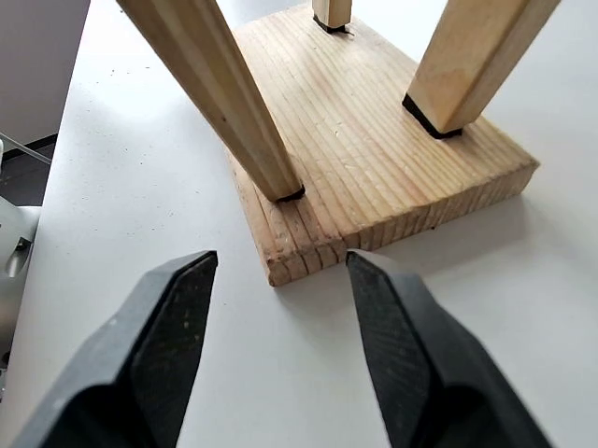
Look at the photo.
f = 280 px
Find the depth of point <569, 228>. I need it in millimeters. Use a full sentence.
The distance from the camera to point <569, 228> is 133 mm.
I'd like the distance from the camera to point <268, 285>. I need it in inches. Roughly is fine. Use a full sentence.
Along the camera's viewing axis, point <268, 285> is 6 in out.
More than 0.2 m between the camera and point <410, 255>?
No.
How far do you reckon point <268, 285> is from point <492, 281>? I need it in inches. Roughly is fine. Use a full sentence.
The vector from point <268, 285> to point <492, 281> has a length of 4 in.
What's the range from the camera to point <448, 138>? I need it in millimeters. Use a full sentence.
Point <448, 138> has a depth from the camera of 146 mm.
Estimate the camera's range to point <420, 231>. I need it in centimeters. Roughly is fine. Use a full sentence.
Measured from the camera, point <420, 231> is 14 cm away.
